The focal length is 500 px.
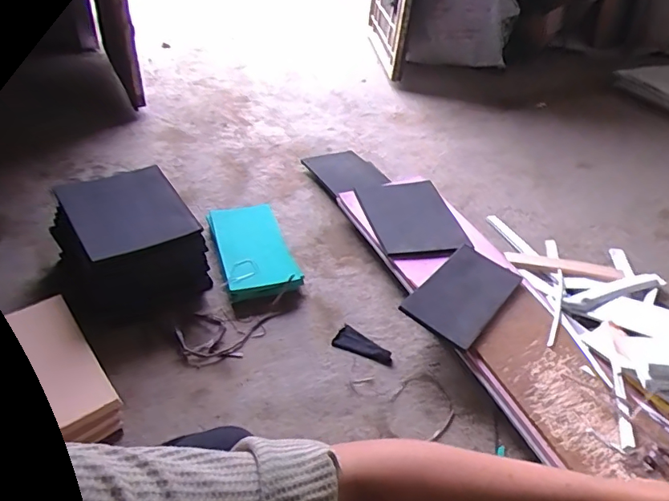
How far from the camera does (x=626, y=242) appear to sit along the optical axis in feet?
4.483

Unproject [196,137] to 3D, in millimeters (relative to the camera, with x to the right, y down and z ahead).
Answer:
(-443, -362, 1609)

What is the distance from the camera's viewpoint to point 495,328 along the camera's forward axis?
99.0 centimetres

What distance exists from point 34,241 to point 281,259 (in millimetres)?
580

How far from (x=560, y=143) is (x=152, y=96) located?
1.463 m

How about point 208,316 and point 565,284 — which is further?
point 565,284

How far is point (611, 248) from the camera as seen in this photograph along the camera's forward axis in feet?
4.359

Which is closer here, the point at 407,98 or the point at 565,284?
the point at 565,284

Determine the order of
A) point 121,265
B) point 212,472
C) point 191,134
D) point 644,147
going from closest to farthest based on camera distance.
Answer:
point 212,472 → point 121,265 → point 191,134 → point 644,147

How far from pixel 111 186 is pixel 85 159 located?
395 mm

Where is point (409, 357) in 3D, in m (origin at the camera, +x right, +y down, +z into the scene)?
(0.151, 0.217, 1.011)

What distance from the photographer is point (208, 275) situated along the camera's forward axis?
1078mm

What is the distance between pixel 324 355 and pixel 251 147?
83.2cm

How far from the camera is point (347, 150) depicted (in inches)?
60.63

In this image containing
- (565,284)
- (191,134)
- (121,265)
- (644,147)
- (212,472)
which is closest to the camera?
(212,472)

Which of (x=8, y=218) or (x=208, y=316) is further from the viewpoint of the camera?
(x=8, y=218)

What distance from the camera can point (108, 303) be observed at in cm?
102.6

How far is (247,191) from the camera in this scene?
1.386 m

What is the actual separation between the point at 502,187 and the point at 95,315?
1.173m

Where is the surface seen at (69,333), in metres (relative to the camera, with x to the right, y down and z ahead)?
(-0.511, 0.159, 0.971)

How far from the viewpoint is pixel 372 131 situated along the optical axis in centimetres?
176.0

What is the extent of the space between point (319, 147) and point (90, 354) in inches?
39.24

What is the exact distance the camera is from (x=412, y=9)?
6.550ft
